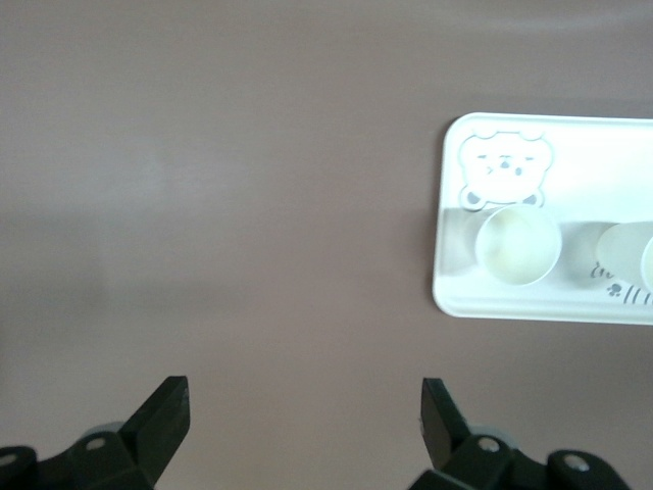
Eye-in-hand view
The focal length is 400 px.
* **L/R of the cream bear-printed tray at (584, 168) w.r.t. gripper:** right
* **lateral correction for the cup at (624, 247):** right
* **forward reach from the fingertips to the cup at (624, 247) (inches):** 8.9
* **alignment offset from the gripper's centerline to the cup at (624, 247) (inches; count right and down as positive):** (11.8, -1.8)
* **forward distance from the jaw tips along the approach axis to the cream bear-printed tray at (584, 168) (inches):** 10.8
